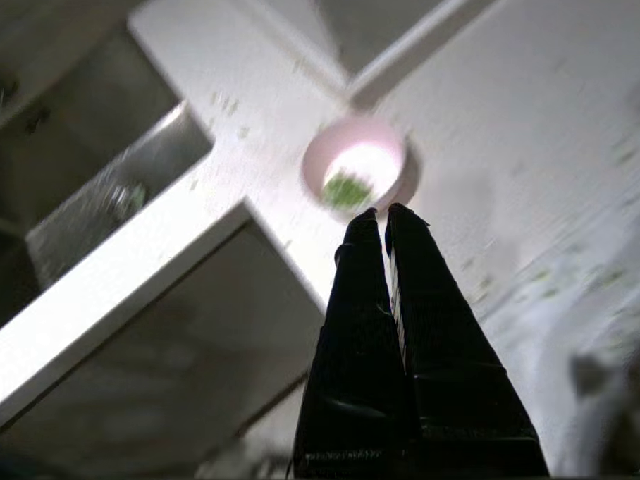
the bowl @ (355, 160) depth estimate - 54.8 cm
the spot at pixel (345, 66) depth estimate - 51.9 cm
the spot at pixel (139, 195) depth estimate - 96.3 cm
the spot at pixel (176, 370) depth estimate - 82.4 cm
